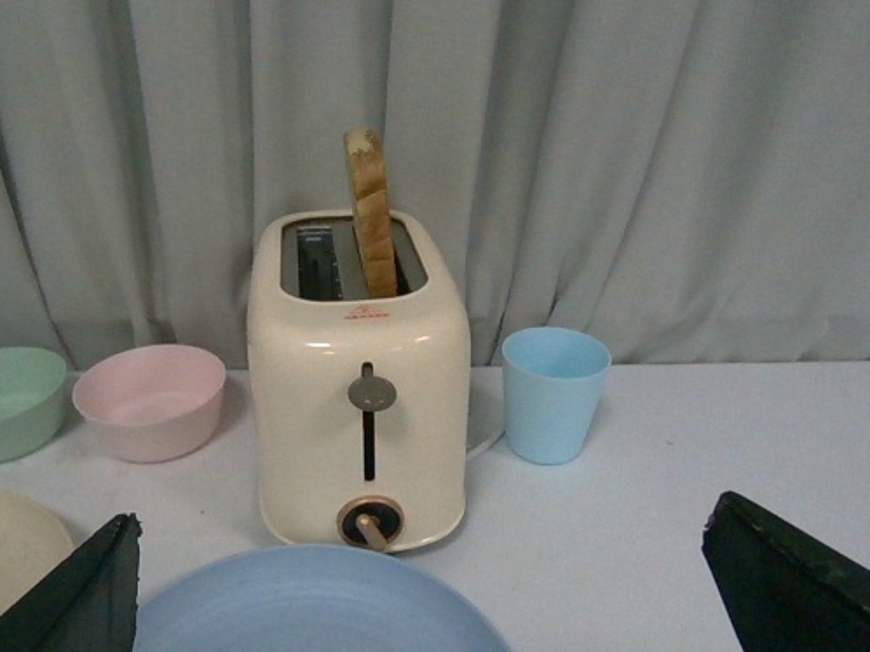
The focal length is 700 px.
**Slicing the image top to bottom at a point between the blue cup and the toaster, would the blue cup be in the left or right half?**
right

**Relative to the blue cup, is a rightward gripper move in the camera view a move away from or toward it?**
toward

